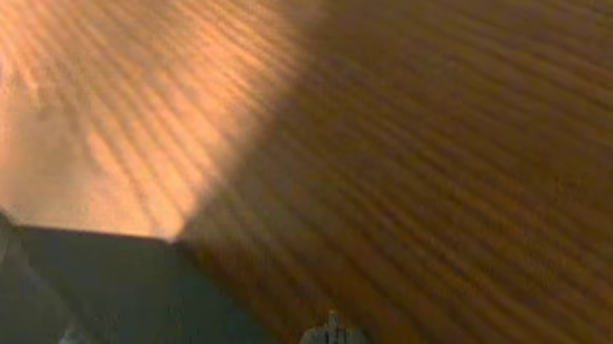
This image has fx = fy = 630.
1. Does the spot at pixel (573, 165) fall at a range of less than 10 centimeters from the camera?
no
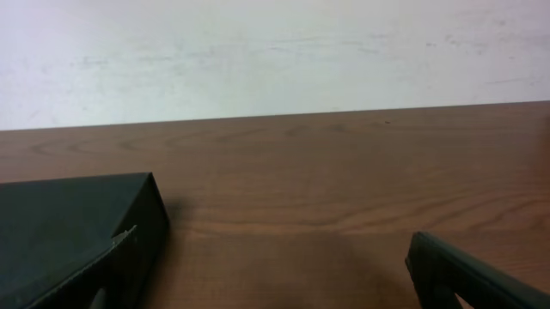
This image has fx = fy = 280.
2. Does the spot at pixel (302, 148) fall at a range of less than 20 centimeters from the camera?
no
